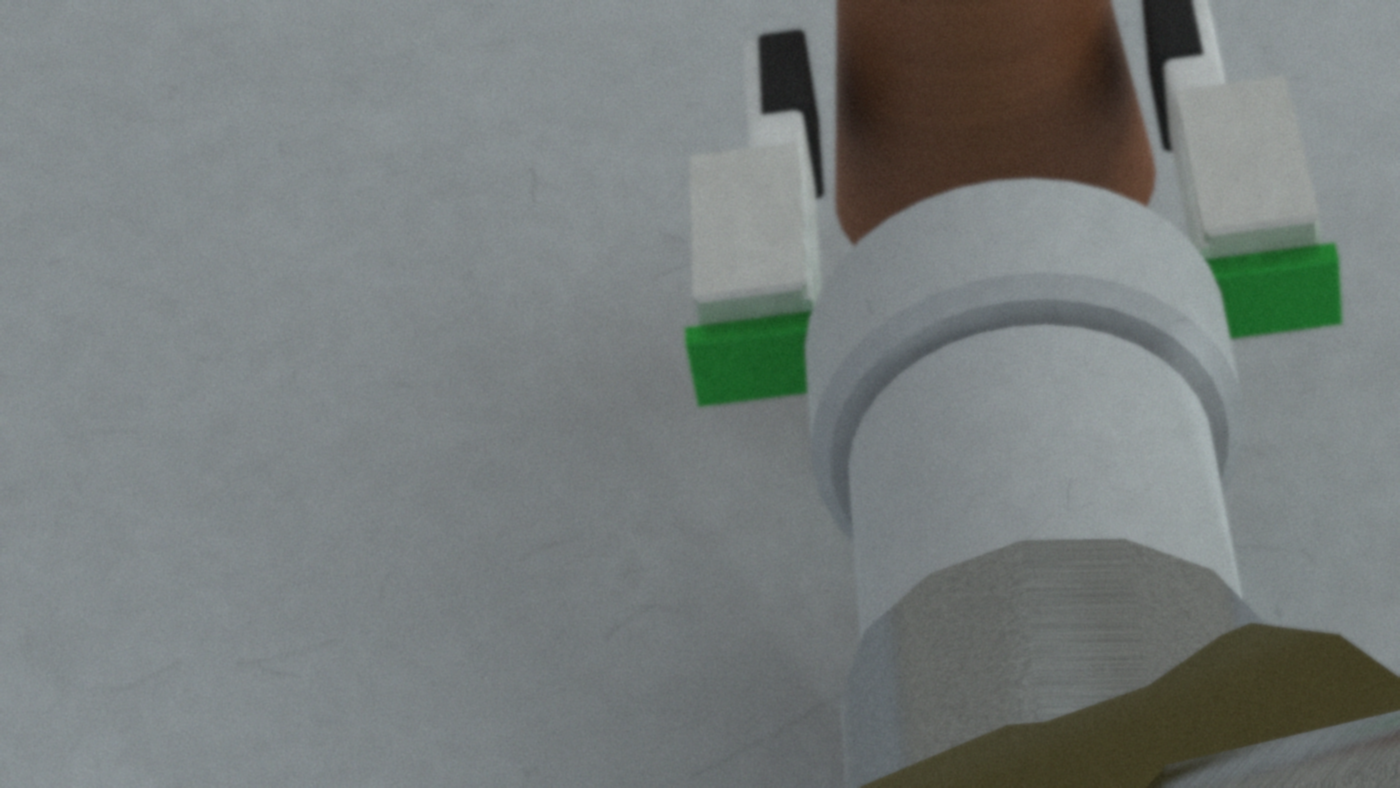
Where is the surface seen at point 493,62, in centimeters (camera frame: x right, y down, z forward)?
(-5.4, -8.7, 92.4)

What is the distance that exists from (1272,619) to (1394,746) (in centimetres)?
23.6

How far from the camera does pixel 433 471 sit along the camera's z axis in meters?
0.754

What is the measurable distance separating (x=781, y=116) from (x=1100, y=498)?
15.5 cm

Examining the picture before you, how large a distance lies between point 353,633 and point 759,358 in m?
0.104

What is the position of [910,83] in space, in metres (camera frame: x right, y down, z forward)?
(0.042, -0.062, 0.711)

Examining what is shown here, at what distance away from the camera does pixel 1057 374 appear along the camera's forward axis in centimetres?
60.1

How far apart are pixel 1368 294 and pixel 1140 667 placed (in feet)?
0.978

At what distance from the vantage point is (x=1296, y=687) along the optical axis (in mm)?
530

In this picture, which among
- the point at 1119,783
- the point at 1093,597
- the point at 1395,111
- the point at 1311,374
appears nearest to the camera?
the point at 1119,783

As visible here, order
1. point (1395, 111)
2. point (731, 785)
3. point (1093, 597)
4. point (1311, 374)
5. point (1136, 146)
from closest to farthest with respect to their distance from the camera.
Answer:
1. point (1093, 597)
2. point (731, 785)
3. point (1136, 146)
4. point (1311, 374)
5. point (1395, 111)

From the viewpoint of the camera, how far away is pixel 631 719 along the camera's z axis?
2.224ft

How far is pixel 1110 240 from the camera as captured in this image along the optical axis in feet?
2.043

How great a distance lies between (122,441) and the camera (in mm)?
764

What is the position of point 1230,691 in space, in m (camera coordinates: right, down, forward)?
(0.079, 0.045, 0.529)

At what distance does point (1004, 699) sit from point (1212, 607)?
4.3 centimetres

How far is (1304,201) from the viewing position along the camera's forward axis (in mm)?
655

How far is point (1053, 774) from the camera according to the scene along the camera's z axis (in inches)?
20.15

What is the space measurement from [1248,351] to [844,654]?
0.152 m

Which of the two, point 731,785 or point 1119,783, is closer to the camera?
point 1119,783

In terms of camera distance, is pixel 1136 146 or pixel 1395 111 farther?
pixel 1395 111

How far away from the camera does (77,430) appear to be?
0.767 meters

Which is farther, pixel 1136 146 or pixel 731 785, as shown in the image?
pixel 1136 146
